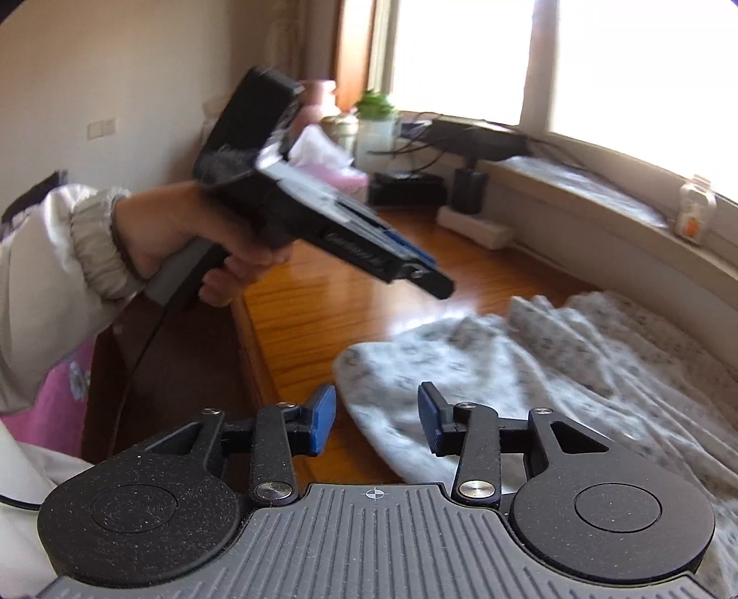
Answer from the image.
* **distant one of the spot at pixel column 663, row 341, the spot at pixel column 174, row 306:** The spot at pixel column 663, row 341.
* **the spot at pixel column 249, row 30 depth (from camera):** 1.22 m.
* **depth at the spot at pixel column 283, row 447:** 0.07 m.
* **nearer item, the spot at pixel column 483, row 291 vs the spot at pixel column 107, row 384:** The spot at pixel column 483, row 291.
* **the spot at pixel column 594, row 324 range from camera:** 0.29 m.
